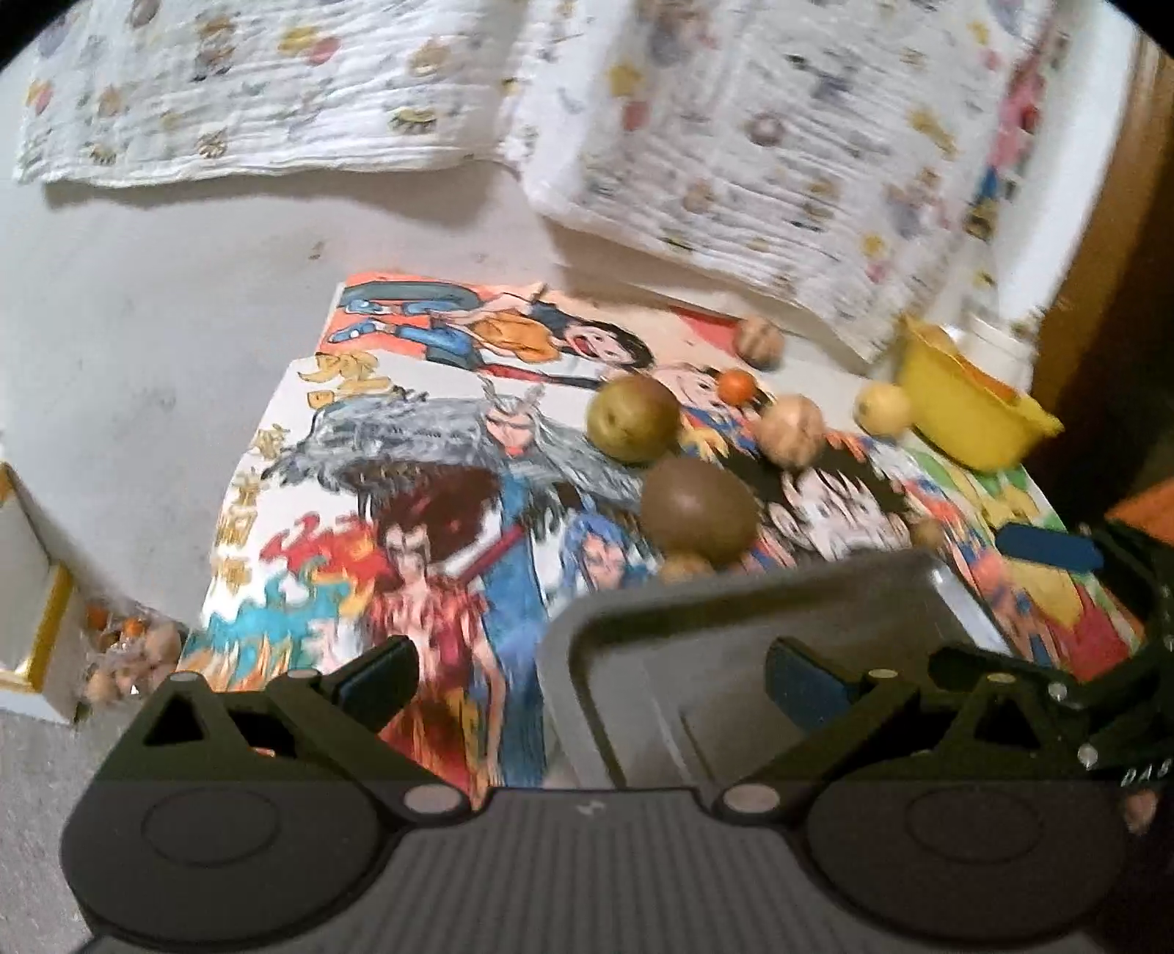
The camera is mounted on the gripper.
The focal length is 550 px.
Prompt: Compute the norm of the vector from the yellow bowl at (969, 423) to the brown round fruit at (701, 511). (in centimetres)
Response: The distance is about 39.3 cm.

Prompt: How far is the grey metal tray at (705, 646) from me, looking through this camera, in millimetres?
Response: Around 231 mm.

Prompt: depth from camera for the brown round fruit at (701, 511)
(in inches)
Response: That's 10.2 in.

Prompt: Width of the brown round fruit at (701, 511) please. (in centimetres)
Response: That'd be about 6.3 cm.

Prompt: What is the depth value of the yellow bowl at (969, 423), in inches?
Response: Around 17.8 in.

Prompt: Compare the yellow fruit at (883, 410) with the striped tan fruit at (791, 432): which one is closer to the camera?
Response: Should be the striped tan fruit.

